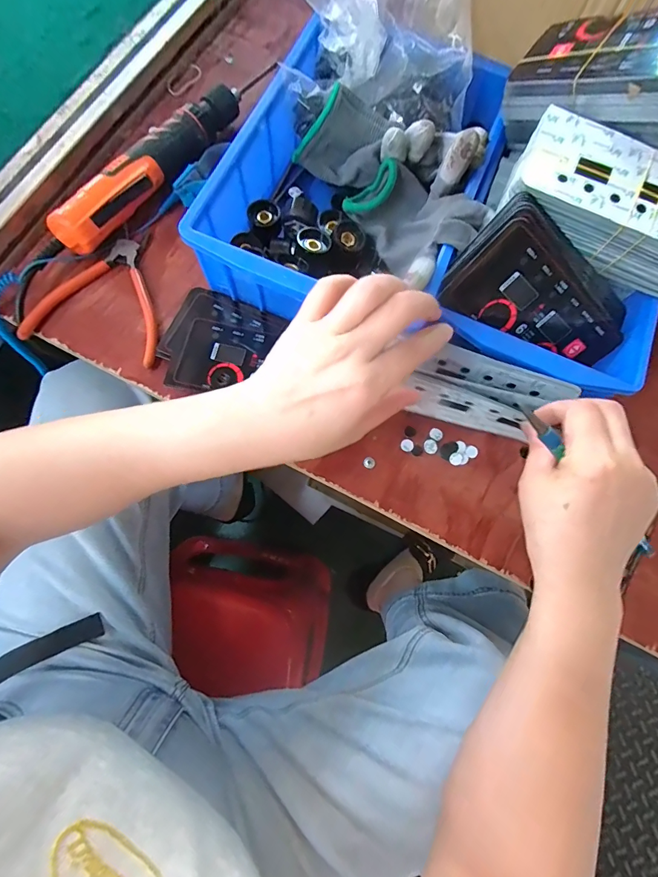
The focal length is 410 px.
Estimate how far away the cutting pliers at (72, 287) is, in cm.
38.4
